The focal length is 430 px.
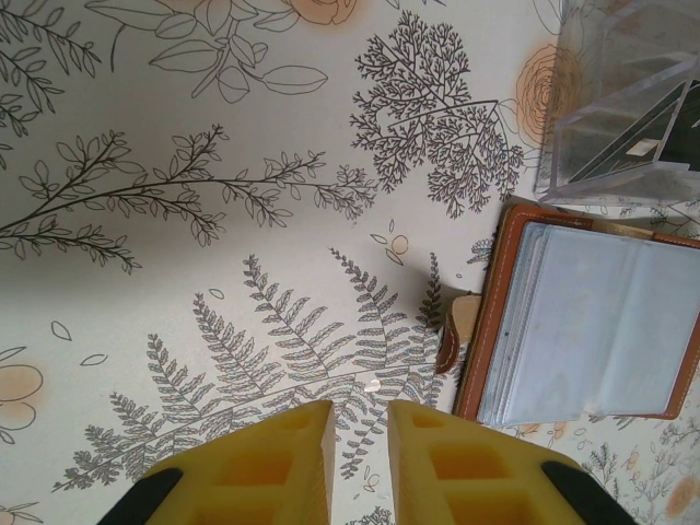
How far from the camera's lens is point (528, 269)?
184mm

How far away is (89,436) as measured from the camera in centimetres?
12.8

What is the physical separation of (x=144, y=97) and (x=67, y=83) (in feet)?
0.057

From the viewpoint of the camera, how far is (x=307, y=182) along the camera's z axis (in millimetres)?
139

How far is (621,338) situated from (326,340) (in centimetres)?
16.3

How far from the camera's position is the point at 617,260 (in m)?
0.204

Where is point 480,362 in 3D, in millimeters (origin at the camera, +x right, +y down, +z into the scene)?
(56, 44, 189)

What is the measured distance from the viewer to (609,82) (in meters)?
0.168

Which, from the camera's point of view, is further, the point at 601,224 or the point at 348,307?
the point at 601,224

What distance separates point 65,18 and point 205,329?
0.090m

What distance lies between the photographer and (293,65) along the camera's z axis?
0.418ft

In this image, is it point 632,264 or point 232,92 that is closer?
point 232,92

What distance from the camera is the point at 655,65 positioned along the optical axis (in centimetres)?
15.9

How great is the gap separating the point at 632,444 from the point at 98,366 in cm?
32.3

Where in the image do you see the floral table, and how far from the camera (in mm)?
(164, 273), 126 mm

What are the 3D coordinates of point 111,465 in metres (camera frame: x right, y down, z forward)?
(-0.076, 0.064, 0.133)

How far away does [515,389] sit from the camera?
0.643 feet

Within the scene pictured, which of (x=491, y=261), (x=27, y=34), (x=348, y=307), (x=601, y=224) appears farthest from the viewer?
(x=601, y=224)
